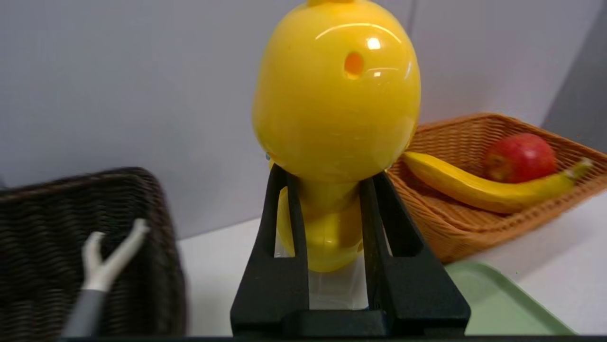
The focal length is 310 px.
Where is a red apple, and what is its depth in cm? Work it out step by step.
Pixel: (519, 157)
Edges: (511, 136), (523, 182)
Size in the image = sqrt((523 - 511)^2 + (182 - 136)^2) = 48 px
Actual size ≈ 6.3 cm
Depth = focal length * actual size / size in the image = 310 * 6.3 / 48 = 40.7 cm
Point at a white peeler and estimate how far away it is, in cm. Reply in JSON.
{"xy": [102, 270], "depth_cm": 23.5}
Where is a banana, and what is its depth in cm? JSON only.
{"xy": [474, 190], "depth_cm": 38.3}
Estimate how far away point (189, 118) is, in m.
0.282
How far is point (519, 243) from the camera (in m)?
0.363
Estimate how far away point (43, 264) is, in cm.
26.7
